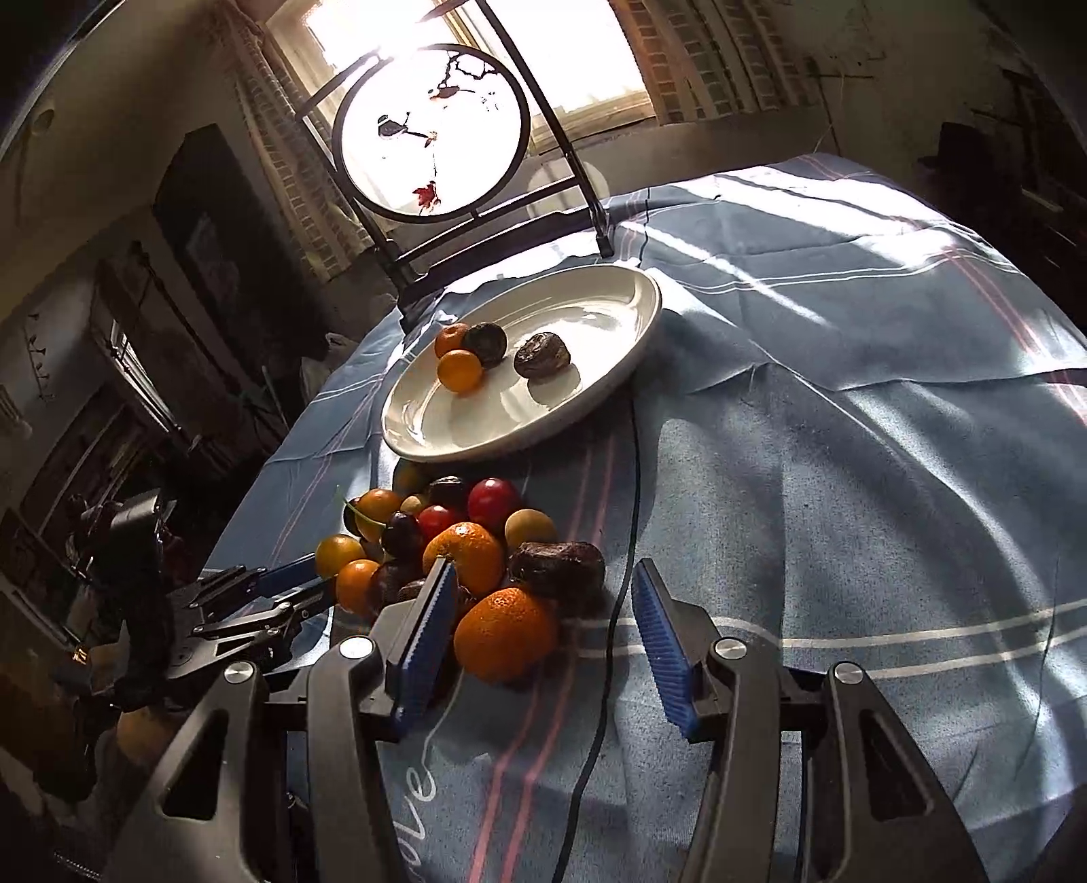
Question: Set the gripper width for the wrinkled dark fruit at pixel column 541, row 356: how wide is it (millimetres)? A rough figure will do.
Answer: about 43 millimetres

Question: Is the wrinkled dark fruit at pixel column 541, row 356 farther from the camera than the blue cloth, or is it the other way around?
Answer: the wrinkled dark fruit

Question: The white oval plate — depth (millimetres)? A rough figure will do.
Answer: about 360 millimetres

Question: From this vantage point, how far off is the orange at pixel column 511, row 629 (millimetres)? A rough figure will do.
Answer: about 153 millimetres

